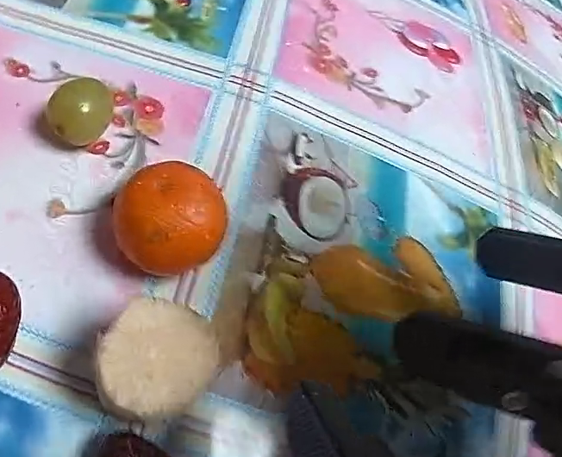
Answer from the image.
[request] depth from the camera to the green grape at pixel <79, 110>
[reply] Looks like 0.169 m.
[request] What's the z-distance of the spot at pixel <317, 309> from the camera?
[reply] About 0.185 m.
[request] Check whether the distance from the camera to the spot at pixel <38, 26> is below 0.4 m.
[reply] yep
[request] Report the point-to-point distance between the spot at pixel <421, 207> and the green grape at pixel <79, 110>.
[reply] Estimated: 0.146 m.
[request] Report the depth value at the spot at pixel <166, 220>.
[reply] It's about 0.150 m away.
